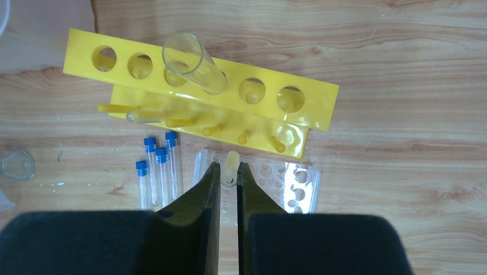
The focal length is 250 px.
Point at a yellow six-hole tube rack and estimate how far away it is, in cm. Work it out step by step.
Location: (274, 104)
Edge pixels: (64, 65), (329, 124)
Size in pixels = √((329 − 64)² + (124 − 65)²) = 271 px
Real size ≈ 22.5 cm
Distance = focal length × real size / size in pixels = 250 × 22.5 / 271 = 20.8 cm
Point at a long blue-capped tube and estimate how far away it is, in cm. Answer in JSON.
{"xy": [173, 147], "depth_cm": 29.5}
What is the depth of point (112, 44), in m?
0.205
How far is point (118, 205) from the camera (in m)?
0.308
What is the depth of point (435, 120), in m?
0.277
